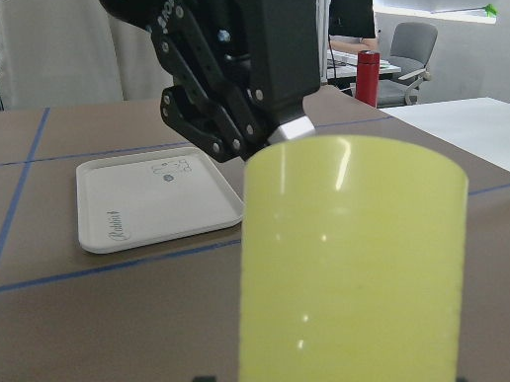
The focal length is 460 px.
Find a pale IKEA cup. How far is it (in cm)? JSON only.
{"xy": [352, 241], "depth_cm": 12.5}
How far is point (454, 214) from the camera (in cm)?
14.0
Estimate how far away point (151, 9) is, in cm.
27.2
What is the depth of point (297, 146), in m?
0.14
